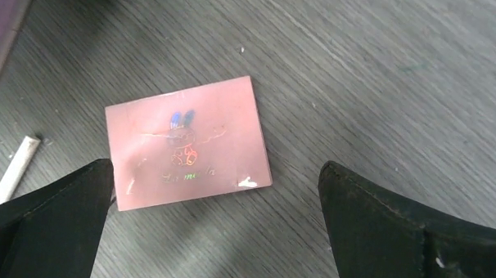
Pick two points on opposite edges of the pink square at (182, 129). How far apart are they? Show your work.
Actual size ≈ 5.0 cm
Opposite edges: (175, 92), (195, 197)
Size in the image = √((195 - 175)² + (197 - 92)²) = 107 px
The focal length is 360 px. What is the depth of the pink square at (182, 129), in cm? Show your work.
Depth = focal length × actual size / size in the image = 360 × 5.0 / 107 = 16.8 cm
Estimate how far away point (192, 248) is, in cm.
16.9
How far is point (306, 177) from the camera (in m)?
0.17
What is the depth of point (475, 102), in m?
0.16
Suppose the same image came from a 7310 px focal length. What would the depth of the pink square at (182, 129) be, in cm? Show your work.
Depth = focal length × actual size / size in the image = 7310 × 5.0 / 107 = 341.6 cm
